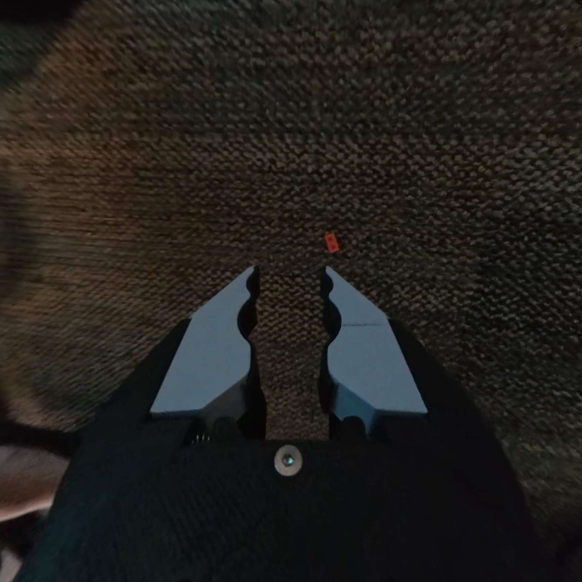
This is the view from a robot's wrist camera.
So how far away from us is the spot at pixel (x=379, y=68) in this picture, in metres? About 0.186 m from the camera.
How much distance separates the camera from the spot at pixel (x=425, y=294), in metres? Somewhere near 0.221 m.
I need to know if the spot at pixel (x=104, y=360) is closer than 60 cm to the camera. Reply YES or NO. YES
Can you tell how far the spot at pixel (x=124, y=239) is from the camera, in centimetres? That's 24.9 cm.
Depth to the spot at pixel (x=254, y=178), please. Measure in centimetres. Around 21.8 cm.
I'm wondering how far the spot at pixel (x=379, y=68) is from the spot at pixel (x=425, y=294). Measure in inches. Straight line: 7.2 in.
